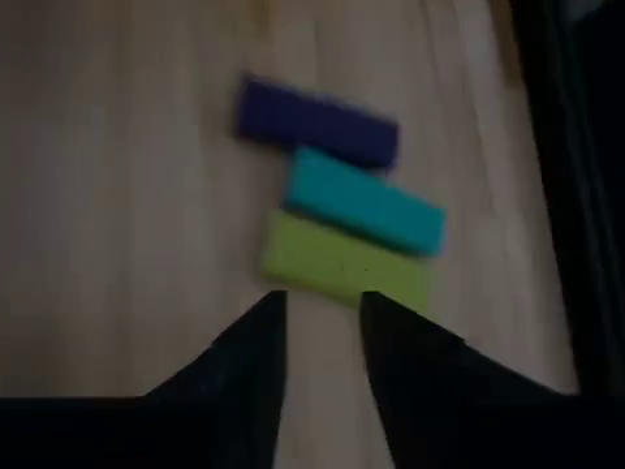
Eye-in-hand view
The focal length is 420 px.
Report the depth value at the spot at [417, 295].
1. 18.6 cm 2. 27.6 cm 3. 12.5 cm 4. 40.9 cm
1.
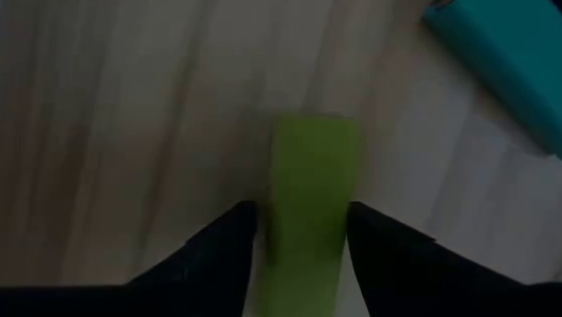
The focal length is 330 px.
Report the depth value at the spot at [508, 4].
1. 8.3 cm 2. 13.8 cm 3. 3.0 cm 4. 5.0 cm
1.
